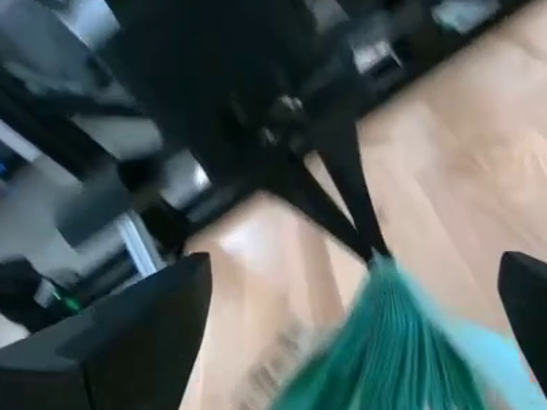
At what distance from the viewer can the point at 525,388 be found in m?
0.207

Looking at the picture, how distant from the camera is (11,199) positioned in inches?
209.21

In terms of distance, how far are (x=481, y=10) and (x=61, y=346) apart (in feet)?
1.588

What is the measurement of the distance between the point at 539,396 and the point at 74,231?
21.7cm

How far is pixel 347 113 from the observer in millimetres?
158

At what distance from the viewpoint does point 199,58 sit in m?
0.109

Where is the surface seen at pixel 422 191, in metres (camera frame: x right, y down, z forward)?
(0.121, -0.011, 0.349)

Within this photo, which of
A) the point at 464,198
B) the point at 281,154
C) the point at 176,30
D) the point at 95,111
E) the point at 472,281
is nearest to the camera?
the point at 176,30

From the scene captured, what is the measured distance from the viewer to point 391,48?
18.44 inches

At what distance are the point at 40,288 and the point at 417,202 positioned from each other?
1.714 feet

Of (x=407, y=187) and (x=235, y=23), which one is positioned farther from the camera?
(x=407, y=187)

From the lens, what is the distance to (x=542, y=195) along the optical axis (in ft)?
0.894

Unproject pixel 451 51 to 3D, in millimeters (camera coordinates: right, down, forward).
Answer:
(184, -159, 438)

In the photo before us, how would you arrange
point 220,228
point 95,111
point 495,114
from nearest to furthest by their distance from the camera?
point 495,114 → point 95,111 → point 220,228

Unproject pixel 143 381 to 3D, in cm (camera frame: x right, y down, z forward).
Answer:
(-2.1, 2.9, 7.6)

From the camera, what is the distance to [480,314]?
25.2 cm

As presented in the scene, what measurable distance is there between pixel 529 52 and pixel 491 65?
1.34 inches

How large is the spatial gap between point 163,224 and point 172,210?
0.020m

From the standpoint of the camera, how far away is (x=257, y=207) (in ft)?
1.660

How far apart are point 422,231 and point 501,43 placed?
221 millimetres

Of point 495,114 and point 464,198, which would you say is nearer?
point 464,198

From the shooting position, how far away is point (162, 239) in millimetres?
538

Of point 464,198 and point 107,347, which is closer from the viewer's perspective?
point 107,347
